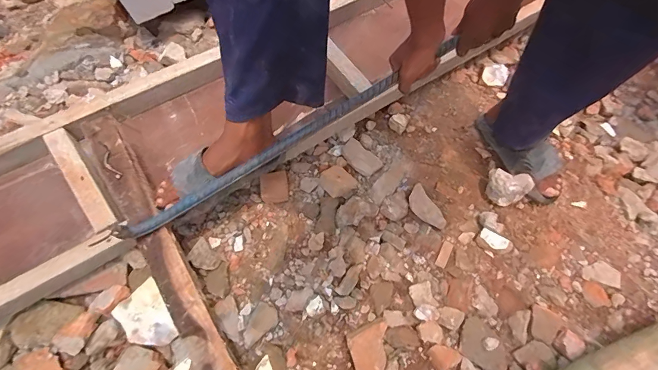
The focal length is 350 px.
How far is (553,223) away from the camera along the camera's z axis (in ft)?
2.45

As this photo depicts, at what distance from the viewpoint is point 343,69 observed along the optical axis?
30.84 inches

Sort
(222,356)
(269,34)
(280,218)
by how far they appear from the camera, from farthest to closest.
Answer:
(280,218), (222,356), (269,34)

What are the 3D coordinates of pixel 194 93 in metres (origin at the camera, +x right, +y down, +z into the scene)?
(-0.301, -0.205, 0.783)

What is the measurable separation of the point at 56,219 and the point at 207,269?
0.29m

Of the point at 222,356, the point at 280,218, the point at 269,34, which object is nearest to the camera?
the point at 269,34

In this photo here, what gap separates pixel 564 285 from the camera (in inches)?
26.86

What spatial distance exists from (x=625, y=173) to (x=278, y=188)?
0.81m

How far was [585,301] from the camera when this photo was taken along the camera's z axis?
26.43 inches

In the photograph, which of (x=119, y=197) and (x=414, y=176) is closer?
(x=119, y=197)

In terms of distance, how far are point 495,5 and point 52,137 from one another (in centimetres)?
81.3

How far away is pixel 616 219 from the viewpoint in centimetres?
75.2

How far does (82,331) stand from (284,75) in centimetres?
55.0

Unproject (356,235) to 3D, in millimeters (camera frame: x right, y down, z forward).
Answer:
(56, 106, 729)

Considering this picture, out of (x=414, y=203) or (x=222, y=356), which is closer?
(x=222, y=356)

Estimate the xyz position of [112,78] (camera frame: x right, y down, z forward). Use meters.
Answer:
(-0.535, -0.263, 0.863)

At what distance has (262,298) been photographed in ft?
2.19

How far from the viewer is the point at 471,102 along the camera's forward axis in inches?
35.60

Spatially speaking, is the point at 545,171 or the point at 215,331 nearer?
the point at 215,331

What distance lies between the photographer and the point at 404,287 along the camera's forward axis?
0.69 metres

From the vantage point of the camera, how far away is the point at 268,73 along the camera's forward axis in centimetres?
52.2

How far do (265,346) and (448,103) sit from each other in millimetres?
691

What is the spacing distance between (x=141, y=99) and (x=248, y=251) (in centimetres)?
38.7
